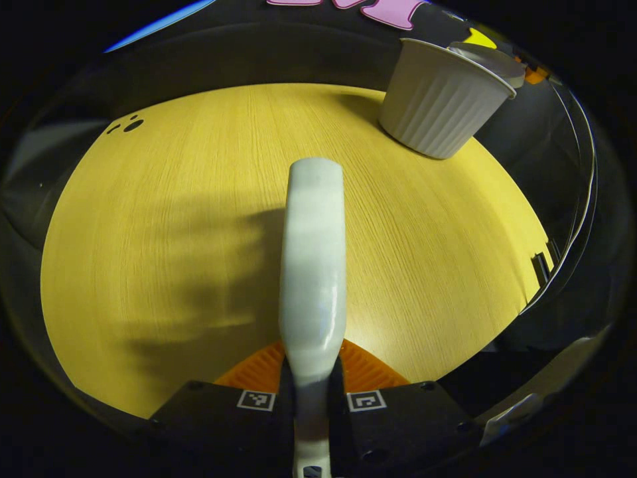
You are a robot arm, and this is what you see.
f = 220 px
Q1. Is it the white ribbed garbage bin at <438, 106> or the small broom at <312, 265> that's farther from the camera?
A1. The white ribbed garbage bin

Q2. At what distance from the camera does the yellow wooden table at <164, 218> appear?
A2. Around 18.6 centimetres

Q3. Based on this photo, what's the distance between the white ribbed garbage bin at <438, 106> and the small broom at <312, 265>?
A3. Around 30.7 centimetres

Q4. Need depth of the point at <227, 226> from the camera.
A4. Around 19.5 centimetres

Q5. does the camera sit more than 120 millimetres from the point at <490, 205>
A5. Yep

